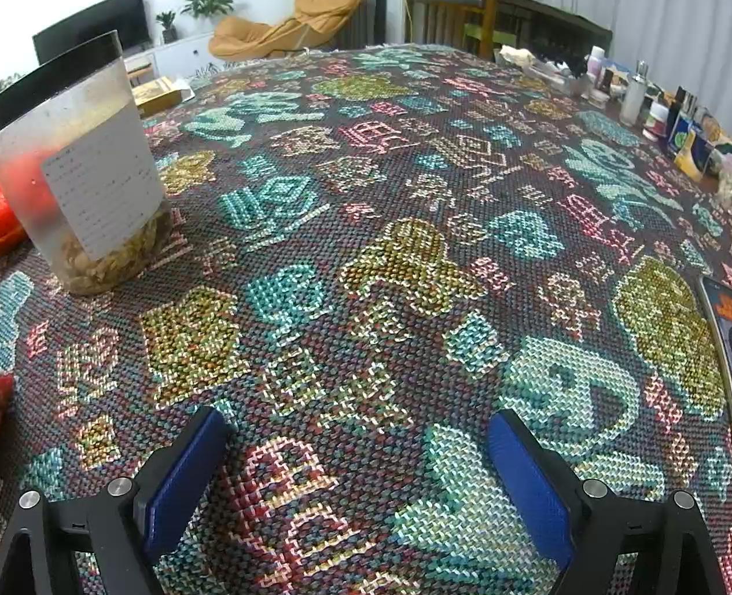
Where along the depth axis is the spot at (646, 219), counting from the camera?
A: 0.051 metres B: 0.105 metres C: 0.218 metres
C
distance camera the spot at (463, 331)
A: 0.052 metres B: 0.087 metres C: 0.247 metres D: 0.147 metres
D
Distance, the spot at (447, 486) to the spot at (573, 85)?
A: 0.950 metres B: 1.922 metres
A
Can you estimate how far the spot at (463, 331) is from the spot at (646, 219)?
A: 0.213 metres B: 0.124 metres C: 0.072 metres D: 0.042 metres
A
